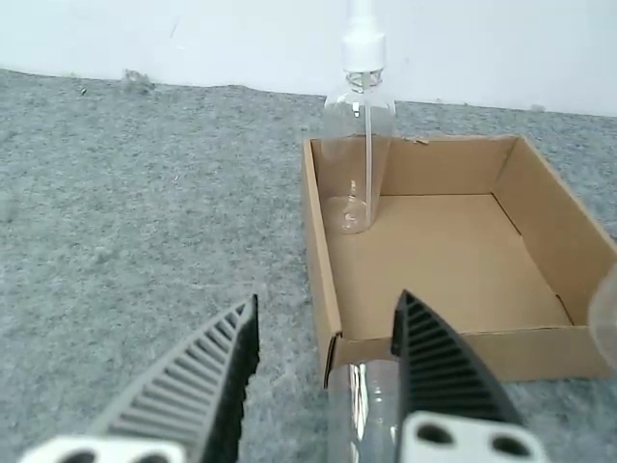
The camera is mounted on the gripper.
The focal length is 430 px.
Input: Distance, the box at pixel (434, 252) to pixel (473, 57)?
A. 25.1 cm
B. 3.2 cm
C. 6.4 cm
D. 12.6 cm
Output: A.
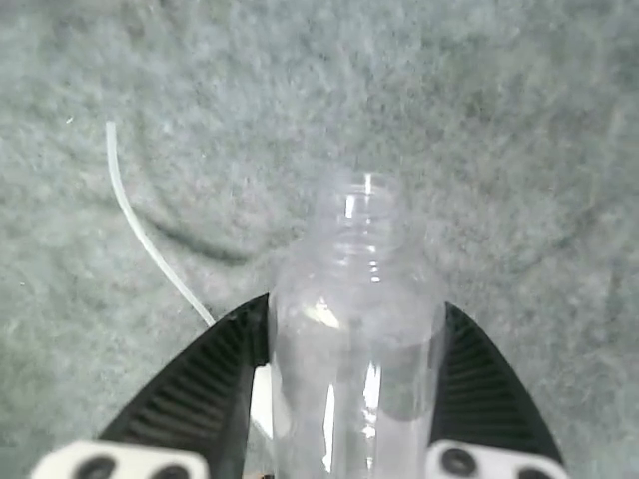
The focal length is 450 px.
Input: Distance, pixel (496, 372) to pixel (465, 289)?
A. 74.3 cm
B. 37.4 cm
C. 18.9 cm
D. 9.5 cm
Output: D.
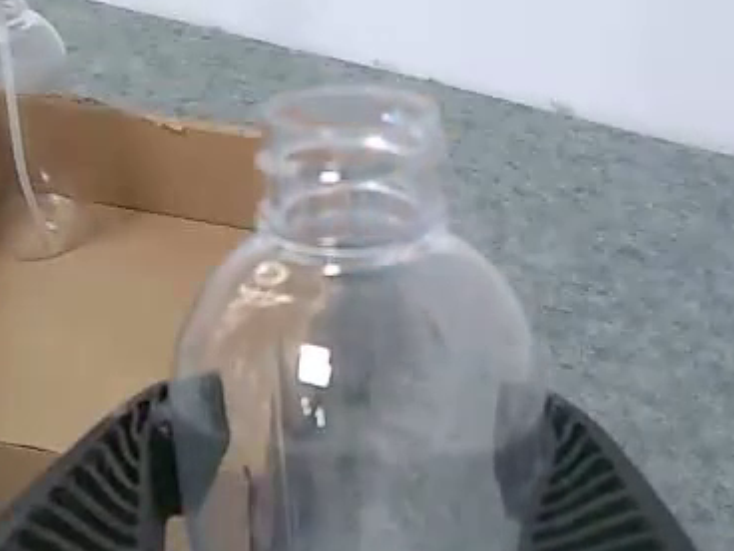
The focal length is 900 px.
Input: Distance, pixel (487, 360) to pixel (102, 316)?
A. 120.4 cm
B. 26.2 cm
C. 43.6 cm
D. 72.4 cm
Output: B.
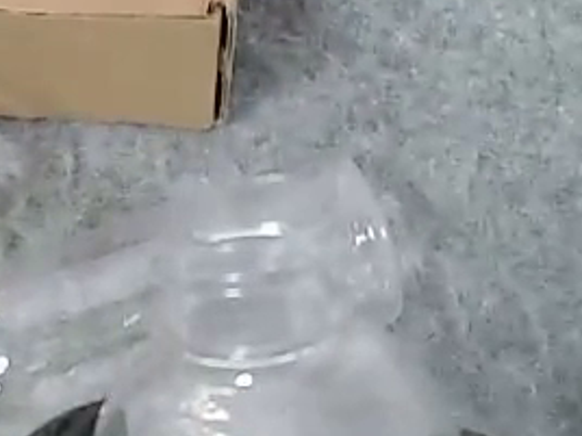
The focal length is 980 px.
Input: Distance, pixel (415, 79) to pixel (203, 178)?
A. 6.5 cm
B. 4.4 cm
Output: A.
